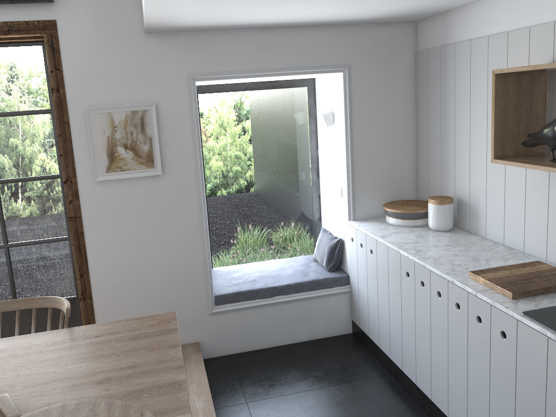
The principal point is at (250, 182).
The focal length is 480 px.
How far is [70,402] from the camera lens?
1.52 m

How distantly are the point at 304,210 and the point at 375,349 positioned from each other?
1.27m

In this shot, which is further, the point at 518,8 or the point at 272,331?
the point at 272,331

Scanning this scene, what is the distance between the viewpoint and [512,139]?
237 centimetres

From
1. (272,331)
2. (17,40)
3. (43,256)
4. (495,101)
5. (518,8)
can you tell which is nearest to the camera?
(495,101)

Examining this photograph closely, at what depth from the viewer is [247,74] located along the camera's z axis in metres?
3.23

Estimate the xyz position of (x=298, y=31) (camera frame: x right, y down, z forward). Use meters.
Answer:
(0.32, -1.03, 3.27)

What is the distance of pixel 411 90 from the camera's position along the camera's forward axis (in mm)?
3509

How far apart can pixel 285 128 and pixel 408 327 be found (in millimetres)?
1844

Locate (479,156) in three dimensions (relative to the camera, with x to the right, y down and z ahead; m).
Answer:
(1.39, -0.16, 2.90)

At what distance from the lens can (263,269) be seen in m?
3.83

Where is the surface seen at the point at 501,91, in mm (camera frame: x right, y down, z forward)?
(1216, -441, 2320)

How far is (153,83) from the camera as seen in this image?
3118 mm

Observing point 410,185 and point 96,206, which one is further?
point 410,185

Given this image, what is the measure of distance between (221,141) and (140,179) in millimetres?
897

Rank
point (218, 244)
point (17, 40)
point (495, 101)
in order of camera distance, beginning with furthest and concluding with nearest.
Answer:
point (218, 244) → point (17, 40) → point (495, 101)

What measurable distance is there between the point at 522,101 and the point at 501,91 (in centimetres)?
13

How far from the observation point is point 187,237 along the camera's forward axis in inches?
131

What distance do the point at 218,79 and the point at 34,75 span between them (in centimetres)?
118

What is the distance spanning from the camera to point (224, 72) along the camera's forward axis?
10.5ft

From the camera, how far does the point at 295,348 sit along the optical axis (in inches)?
139

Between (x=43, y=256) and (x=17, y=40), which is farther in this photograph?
(x=43, y=256)

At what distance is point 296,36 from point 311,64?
214 millimetres
